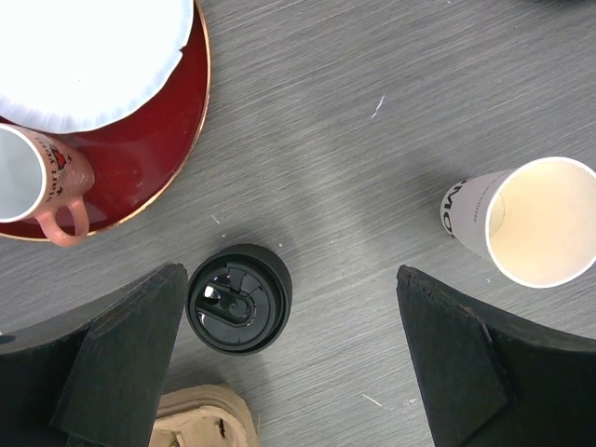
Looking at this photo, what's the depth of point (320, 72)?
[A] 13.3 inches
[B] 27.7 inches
A

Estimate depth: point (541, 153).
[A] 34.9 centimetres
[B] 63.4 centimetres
A

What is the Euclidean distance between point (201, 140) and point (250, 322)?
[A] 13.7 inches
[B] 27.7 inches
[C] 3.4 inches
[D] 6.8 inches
D

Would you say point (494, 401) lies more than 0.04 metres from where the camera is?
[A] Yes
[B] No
A

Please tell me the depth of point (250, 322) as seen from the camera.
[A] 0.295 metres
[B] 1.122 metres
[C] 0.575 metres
A

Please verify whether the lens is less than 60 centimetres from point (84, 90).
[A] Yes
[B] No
A

